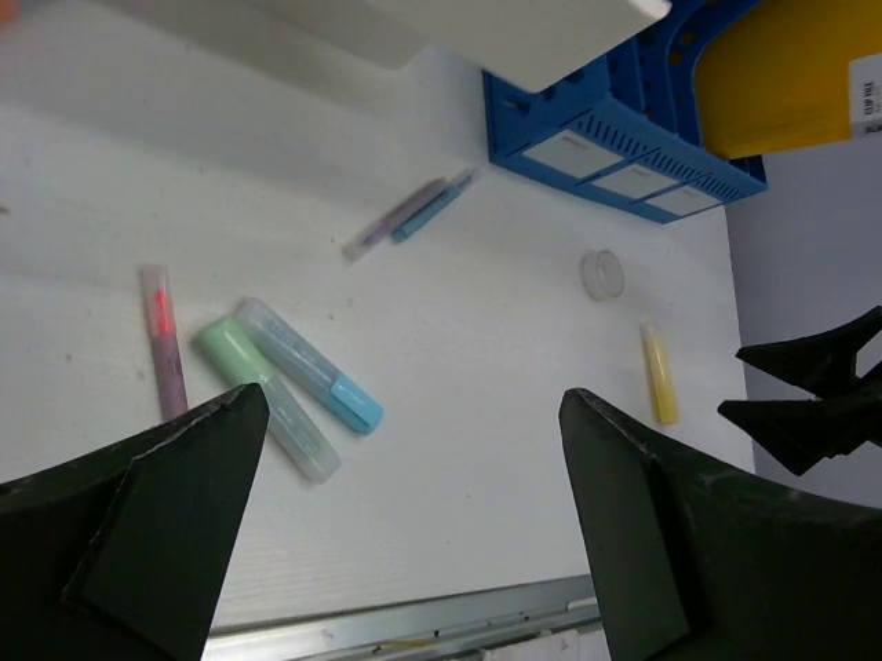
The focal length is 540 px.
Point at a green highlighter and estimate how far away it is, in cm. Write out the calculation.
Location: (225, 343)
Edge pixels: (211, 325), (331, 472)
Size in the image = sqrt((331 - 211)**2 + (472 - 325)**2) = 190 px
Real size ~ 11.6 cm
Depth = focal length * real size / size in the image = 540 * 11.6 / 190 = 33.0 cm
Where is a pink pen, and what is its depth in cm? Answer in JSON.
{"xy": [155, 276], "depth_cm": 30.3}
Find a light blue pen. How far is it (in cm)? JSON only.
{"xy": [466, 178], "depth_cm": 47.2}
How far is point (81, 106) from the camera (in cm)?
29.6
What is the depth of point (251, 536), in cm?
31.5
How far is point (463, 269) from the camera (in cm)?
45.9
